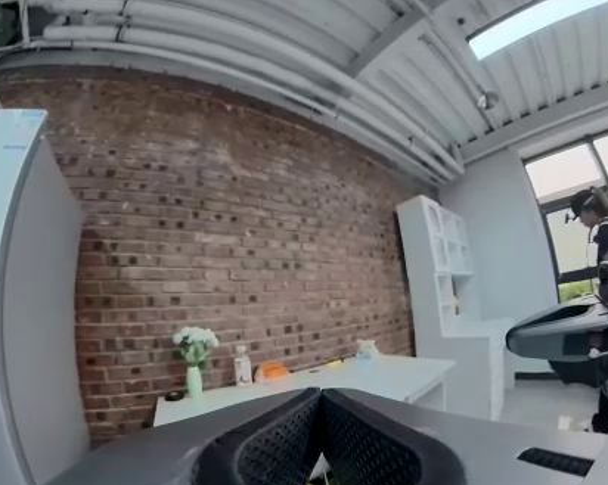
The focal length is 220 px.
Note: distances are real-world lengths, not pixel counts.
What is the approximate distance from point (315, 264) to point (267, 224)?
360 millimetres

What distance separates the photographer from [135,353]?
714 mm

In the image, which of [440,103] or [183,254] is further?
[440,103]

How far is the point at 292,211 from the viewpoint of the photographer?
134.7 cm

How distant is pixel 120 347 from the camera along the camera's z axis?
69.2cm

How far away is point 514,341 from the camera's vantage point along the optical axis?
0.150m

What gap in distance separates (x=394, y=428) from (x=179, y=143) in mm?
1374

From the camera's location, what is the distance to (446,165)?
2390 millimetres

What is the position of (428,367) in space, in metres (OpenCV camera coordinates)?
(0.568, 0.556, 0.819)

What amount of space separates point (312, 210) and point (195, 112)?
3.001 ft

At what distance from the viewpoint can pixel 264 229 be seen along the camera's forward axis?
121.1cm

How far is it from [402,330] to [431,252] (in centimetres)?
66.6

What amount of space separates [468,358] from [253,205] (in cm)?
171.1

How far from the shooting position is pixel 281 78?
1305 millimetres

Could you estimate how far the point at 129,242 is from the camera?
839 mm

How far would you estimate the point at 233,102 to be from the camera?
1.360 metres

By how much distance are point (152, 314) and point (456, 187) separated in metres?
3.304

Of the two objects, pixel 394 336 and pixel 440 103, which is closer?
pixel 394 336

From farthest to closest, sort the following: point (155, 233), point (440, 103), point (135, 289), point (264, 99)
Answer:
point (440, 103), point (264, 99), point (155, 233), point (135, 289)

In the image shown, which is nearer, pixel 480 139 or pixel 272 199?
pixel 272 199

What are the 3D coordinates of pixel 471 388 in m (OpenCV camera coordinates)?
(1.158, 0.969, 1.086)

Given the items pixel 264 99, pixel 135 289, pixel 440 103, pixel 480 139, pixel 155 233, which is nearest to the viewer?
pixel 135 289

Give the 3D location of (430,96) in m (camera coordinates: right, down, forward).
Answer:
(1.172, -1.457, 1.833)
